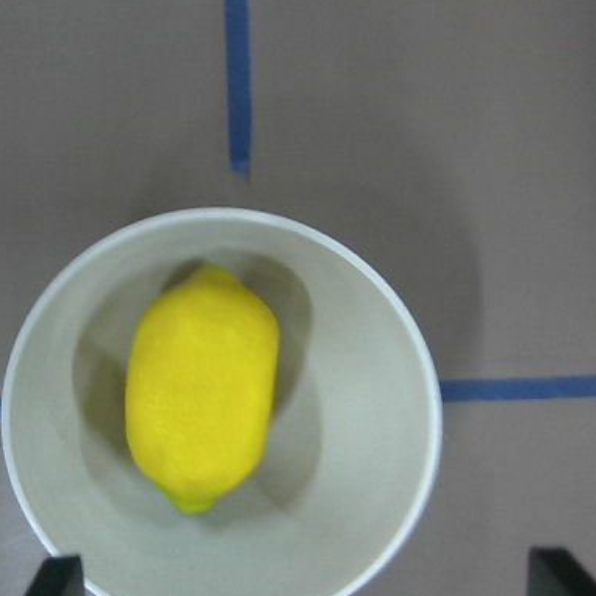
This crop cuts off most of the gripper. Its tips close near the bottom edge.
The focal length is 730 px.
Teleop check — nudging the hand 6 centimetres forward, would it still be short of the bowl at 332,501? yes
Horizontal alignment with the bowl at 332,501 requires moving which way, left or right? right
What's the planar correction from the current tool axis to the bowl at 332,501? 2.3 centimetres right, 3.8 centimetres down
